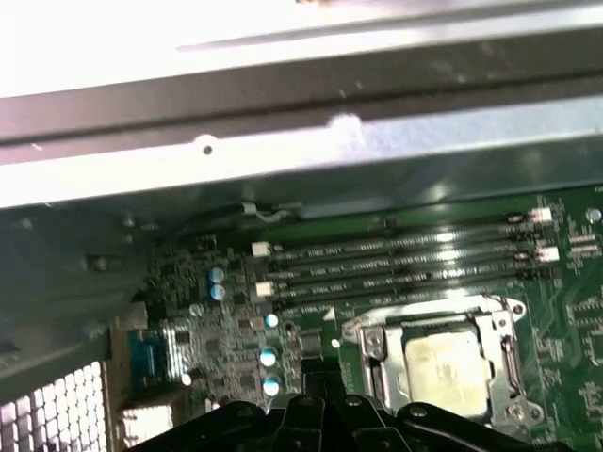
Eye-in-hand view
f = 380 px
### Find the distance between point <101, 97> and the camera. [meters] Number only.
0.061

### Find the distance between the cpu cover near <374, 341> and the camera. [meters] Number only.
0.199

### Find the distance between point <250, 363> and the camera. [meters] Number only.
0.203

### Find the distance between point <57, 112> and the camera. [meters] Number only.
0.062

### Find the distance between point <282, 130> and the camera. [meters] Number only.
0.061

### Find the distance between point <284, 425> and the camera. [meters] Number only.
0.095

